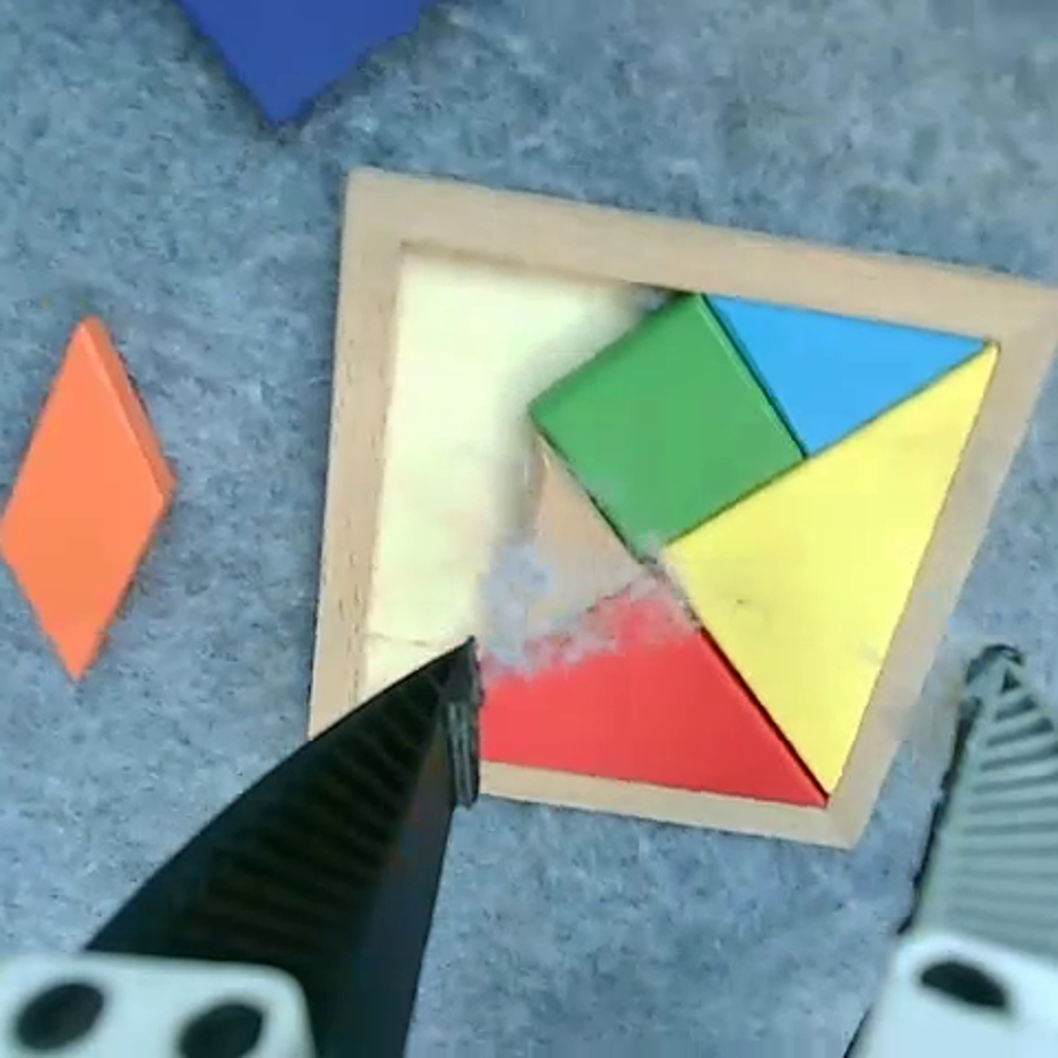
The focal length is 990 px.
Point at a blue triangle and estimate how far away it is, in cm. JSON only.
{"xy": [836, 373], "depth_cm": 16.8}
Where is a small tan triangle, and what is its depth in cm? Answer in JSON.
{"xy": [565, 560], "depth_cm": 18.8}
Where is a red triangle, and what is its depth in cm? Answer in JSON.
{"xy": [635, 699], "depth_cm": 19.6}
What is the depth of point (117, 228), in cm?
16.9
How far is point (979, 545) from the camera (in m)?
0.190
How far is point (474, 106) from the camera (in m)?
0.161
